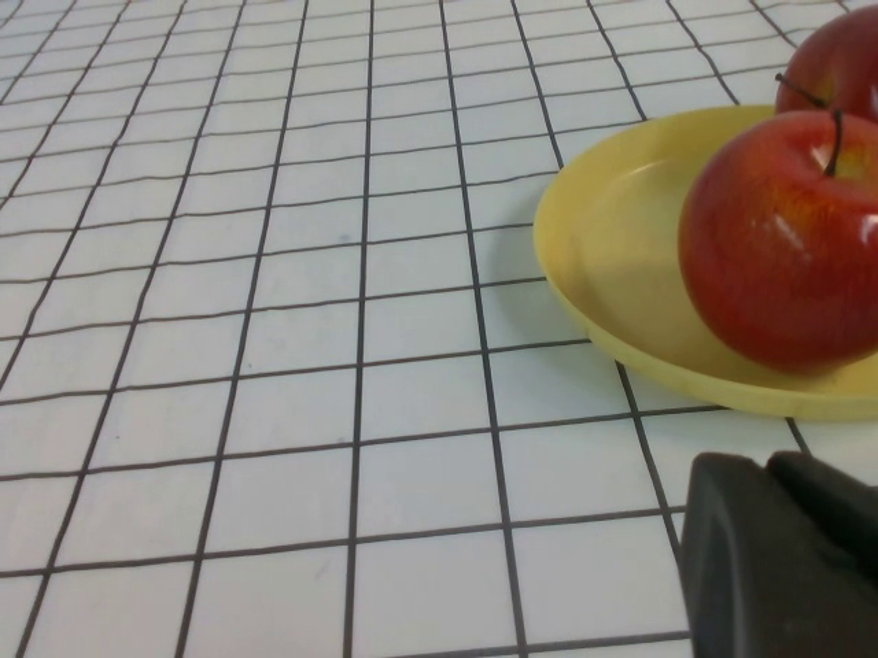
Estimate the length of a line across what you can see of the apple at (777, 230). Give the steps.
Physical size ≈ 8.0 cm
Endpoints: (777, 117), (777, 370)
Size in the image = 370 - 117 = 253 px
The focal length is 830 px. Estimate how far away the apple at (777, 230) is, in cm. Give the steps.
Distance = focal length * physical size / size in the image = 830 * 8.0 / 253 = 26.2 cm
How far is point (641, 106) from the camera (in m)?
0.43
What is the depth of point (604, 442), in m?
0.27
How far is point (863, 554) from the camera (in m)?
0.08
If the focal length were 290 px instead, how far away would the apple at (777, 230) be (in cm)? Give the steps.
Distance = focal length * physical size / size in the image = 290 * 8.0 / 253 = 9.2 cm
